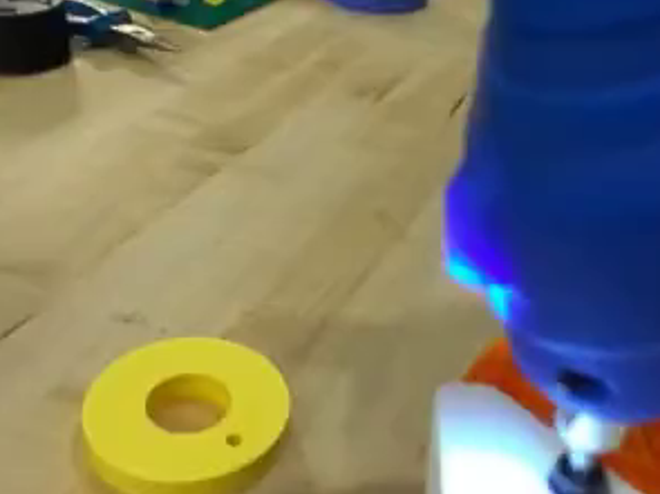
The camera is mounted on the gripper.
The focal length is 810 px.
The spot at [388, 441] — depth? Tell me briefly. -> Roughly 37.1cm from the viewpoint.
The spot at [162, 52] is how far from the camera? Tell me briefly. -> About 73.8cm from the camera.
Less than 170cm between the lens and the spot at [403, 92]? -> yes
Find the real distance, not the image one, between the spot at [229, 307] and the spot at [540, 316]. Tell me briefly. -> About 33.0cm.
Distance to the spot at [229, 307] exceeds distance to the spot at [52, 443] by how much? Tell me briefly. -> Roughly 8.5cm.
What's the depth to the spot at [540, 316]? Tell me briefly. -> 12.9cm, roughly.
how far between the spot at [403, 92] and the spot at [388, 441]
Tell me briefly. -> approx 39.9cm
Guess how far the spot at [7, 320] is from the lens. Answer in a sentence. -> That's 42.8cm.
